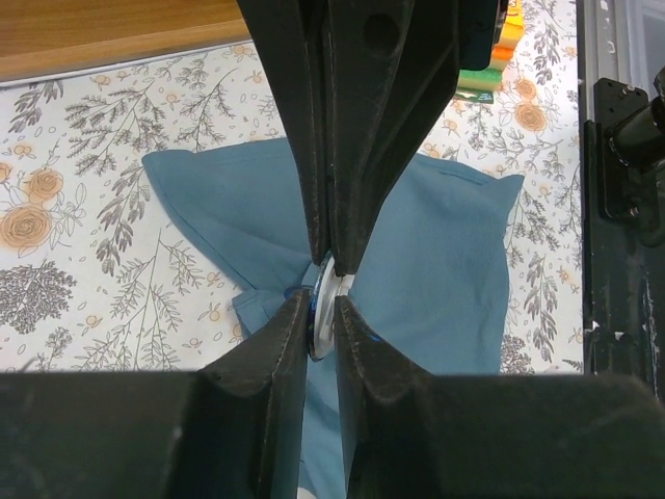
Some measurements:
1. I'd like to know which is nearer the camera: the shirt located at x=447, y=250 or the brooch located at x=325, y=296.
Looks like the brooch.
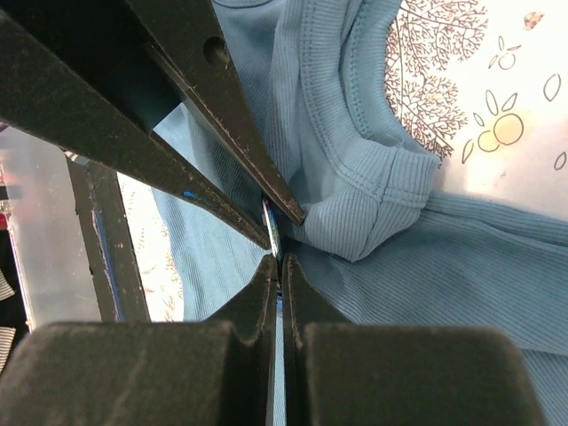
2. I'd like to know which is nearer the camera: point x=474, y=272 or point x=380, y=55.
Looks like point x=474, y=272.
